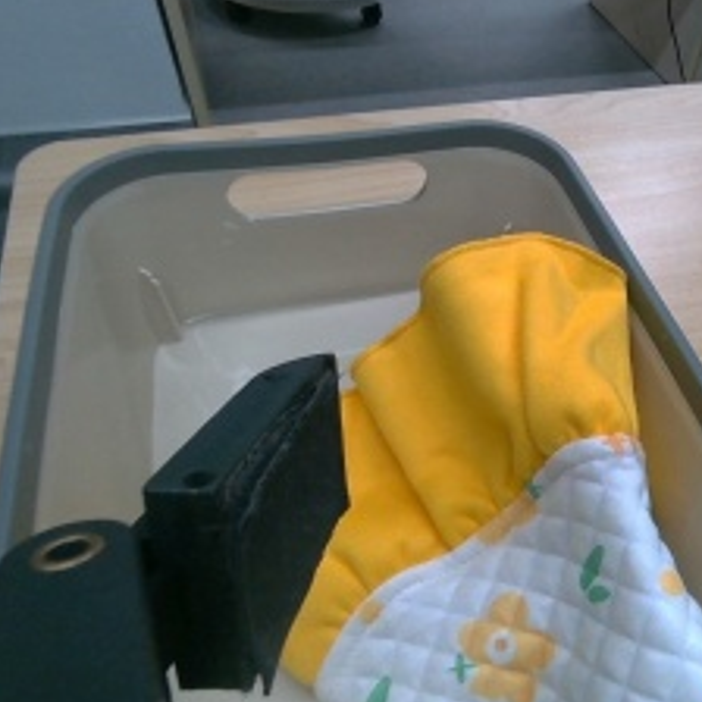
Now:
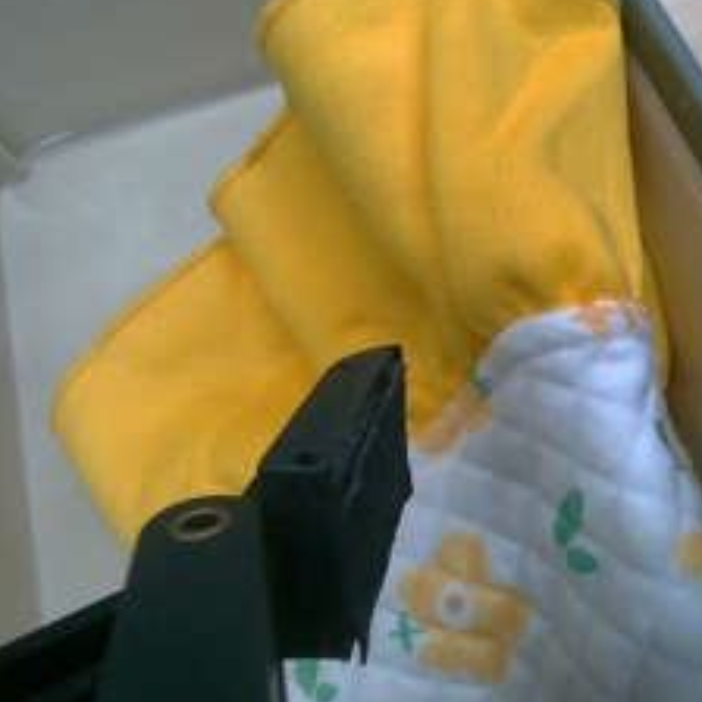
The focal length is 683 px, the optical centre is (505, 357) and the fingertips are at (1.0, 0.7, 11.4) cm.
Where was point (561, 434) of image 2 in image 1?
[591, 513]
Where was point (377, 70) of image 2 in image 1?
[494, 298]
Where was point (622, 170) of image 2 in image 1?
[626, 371]
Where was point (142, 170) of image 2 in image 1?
[266, 346]
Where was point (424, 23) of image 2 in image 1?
[521, 277]
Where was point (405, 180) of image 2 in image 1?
[506, 359]
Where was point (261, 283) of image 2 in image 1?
[378, 422]
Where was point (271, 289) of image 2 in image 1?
[385, 426]
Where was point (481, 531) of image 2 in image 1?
[524, 591]
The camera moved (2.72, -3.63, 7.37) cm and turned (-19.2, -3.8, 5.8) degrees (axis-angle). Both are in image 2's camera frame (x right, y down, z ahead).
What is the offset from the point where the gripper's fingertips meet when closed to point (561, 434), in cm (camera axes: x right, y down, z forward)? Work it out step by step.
In image 1: (591, 513)
Lens distortion: small
Without the rotation = (591, 513) rotated by (19.2, 3.8, -5.8) degrees = (640, 270)
Parallax in y = 270 - 434 = -164 px
Pixels from centre = 270 - 357 = -87 px
Depth = (focal length * move down - pixels from centre * move ahead) / parallax = (683 * (-3.63) - (-87) * 7.37) / (-164) = (-2479.29 - (-641.19)) / (-164) = -1838.1 / (-164) = 11.2 cm
Right of the camera = (x - centre x) * depth / focal length = (561 - 505) * 11.2 / 683 = 0.9 cm
Down from the camera = (y - centre y) * depth / focal length = (434 - 357) * 11.2 / 683 = 1.3 cm
From the fingertips = (right, down, depth) - fingertips = (0.9, 1.3, 11.2) - (1.0, 0.7, 11.4) = (-0.1, 0.6, -0.2) cm
Between the fingers? yes
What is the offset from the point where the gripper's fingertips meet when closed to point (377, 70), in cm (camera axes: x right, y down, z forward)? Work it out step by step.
In image 1: (494, 298)
Lens distortion: small
Without the rotation = (494, 298) rotated by (19.2, 3.8, -5.8) degrees = (522, 50)
Parallax in x = 522 - 377 = 145 px
Pixels from centre = 522 - 505 = 17 px
Depth = (focal length * move right - pixels from centre * move ahead) / parallax = (683 * 2.72 - 17 * 7.37) / 145 = (1857.76 - 125.29) / 145 = 1732.47 / 145 = 11.9 cm
Right of the camera = (x - centre x) * depth / focal length = (377 - 505) * 11.9 / 683 = -2.2 cm
Down from the camera = (y - centre y) * depth / focal length = (70 - 357) * 11.9 / 683 = -5.0 cm
From the fingertips = (right, down, depth) - fingertips = (-2.2, -5.0, 11.9) - (1.0, 0.7, 11.4) = (-3.2, -5.7, 0.5) cm
Between the fingers? no
